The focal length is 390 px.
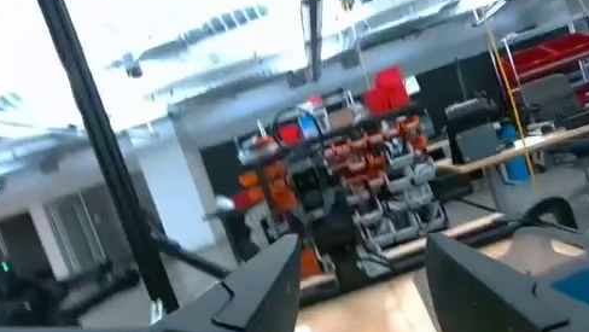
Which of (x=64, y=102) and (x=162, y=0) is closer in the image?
(x=162, y=0)

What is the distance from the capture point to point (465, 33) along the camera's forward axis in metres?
4.590

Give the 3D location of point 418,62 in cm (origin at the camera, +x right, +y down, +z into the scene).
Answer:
(150.2, -125.4, 467.3)

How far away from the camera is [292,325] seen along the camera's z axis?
0.091m

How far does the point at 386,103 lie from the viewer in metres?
2.361

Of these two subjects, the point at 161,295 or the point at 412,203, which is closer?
the point at 161,295

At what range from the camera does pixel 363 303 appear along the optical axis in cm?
67.5

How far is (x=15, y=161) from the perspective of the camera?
4.287 m

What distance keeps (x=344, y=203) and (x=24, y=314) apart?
0.630 m

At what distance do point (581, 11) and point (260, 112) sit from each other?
3991 millimetres

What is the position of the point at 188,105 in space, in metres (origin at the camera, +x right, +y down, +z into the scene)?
(-1.213, -0.695, 4.661)

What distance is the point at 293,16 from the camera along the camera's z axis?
13.033ft

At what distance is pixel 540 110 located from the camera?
8.857ft

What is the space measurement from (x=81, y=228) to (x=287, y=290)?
495.3 centimetres

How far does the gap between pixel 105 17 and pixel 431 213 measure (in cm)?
319.3

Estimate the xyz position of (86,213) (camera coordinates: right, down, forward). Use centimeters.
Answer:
(-226.3, 51.9, 440.4)

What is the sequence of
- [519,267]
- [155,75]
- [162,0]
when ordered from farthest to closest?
[155,75] → [162,0] → [519,267]

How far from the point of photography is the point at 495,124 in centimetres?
230.4

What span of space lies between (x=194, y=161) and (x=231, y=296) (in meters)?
4.780

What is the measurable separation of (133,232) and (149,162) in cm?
424.3

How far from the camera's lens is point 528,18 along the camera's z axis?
14.765 feet

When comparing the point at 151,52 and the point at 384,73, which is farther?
the point at 151,52

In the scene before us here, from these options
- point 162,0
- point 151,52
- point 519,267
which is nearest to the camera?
point 519,267
